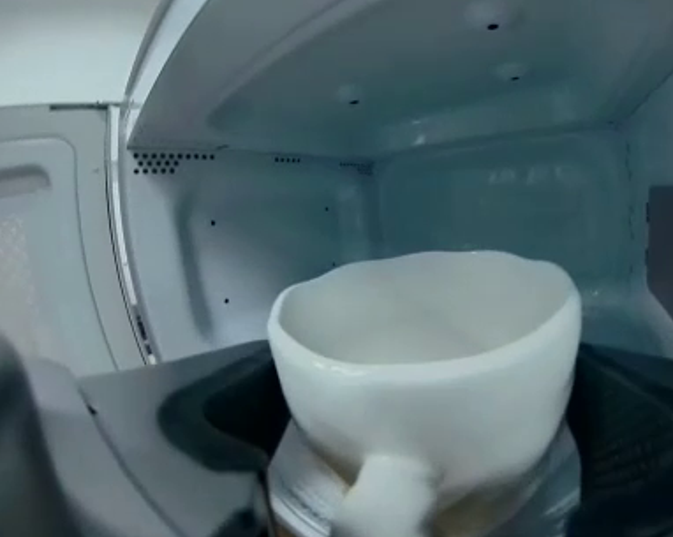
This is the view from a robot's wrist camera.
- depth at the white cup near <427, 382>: 5 cm
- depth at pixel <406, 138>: 24 cm
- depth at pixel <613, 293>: 16 cm
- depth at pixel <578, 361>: 5 cm
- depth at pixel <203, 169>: 19 cm
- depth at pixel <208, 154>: 19 cm
